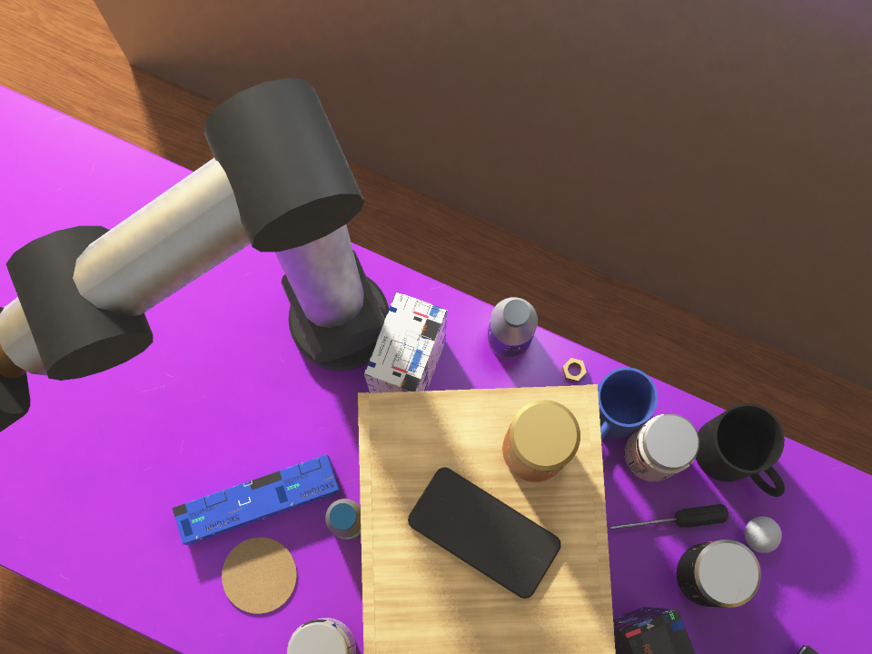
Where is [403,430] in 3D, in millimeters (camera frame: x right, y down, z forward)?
(-33, 106, 1229)

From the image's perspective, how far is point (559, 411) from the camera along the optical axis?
1110 mm

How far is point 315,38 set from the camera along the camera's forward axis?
1864 mm

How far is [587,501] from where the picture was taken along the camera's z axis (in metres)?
1.213

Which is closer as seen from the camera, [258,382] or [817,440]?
[258,382]

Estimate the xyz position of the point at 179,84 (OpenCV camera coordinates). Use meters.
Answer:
(-0.513, -0.484, 2.397)

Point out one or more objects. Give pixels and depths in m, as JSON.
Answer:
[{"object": "can", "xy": [718, 574], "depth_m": 1.324}, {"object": "phone", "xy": [484, 532], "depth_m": 1.198}]

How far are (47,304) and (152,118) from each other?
57.71 inches

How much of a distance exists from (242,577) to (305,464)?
0.155m

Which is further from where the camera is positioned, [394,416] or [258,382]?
[258,382]

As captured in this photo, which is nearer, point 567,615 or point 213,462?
point 567,615

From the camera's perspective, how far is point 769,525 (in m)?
1.405

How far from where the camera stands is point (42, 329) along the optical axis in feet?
3.262

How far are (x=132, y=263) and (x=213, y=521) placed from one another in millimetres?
521

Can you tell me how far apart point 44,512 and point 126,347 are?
50.6cm

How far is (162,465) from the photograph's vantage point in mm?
1459

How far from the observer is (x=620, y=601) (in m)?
1.425

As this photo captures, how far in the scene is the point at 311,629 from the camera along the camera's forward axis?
1310 millimetres
